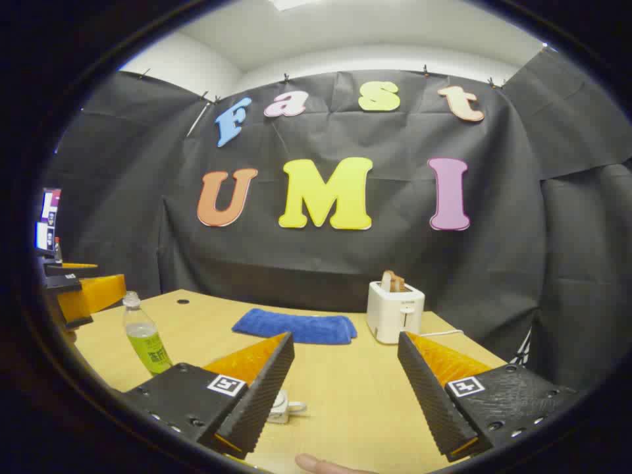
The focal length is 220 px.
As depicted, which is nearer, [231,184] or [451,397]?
[451,397]

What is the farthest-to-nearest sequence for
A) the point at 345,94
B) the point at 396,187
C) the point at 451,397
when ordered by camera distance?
the point at 345,94 > the point at 396,187 > the point at 451,397

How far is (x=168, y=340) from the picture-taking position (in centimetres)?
40.9

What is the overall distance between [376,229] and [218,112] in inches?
48.35

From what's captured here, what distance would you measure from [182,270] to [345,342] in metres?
0.883

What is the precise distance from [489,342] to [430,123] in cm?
97.7

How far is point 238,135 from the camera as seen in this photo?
0.940 meters

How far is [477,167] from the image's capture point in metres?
0.580

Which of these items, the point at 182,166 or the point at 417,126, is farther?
the point at 182,166

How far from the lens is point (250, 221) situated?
0.835 metres

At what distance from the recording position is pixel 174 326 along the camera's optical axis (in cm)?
49.9

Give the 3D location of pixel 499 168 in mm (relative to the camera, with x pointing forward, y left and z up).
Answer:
(549, -648, 311)

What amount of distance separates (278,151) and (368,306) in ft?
2.511

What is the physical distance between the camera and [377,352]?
1.414 feet

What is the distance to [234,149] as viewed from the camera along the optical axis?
92.7 cm

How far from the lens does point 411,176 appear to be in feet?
2.179

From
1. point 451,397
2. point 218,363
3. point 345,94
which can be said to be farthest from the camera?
point 345,94

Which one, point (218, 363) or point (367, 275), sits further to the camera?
point (367, 275)

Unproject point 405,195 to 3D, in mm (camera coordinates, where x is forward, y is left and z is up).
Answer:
(663, -288, 161)

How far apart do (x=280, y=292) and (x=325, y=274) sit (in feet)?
0.658

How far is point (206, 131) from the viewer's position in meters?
1.022

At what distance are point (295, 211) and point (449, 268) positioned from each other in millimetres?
585

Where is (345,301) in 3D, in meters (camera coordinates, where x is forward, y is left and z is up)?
(0.726, -0.103, -0.256)
